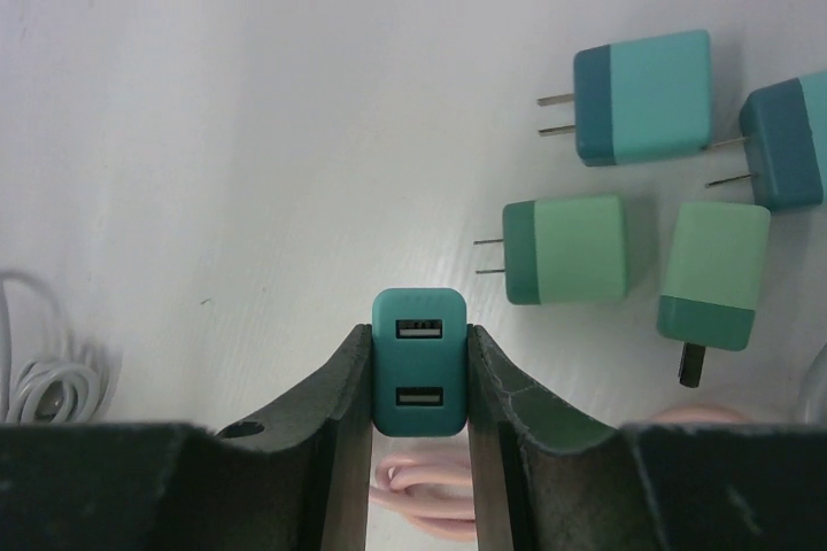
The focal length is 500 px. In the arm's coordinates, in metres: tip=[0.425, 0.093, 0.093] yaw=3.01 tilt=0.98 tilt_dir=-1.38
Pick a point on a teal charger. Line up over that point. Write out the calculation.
Teal charger: at (420, 385)
Going straight down, the gripper lands at: (420, 333)
Gap right in the image ~ 0.008 m
Gap up in the image ~ -0.013 m
Image right, in the arm's axes = (cos(yaw), sin(yaw)) = (cos(3.01), sin(3.01)) = (-0.991, 0.131)
Image up, in the arm's axes = (-sin(yaw), cos(yaw)) = (-0.131, -0.991)
Move = gap right * image right + gap up * image up = 0.008 * (-0.991, 0.131) + (-0.013) * (-0.131, -0.991) = (-0.006, 0.014) m
New position = tip + move = (0.425, 0.093) + (-0.006, 0.014) = (0.419, 0.107) m
Length of the move = sqrt((-0.006)**2 + 0.014**2) = 0.015 m
Already lined up (within 0.02 m)? 0.015 < 0.02, so yes
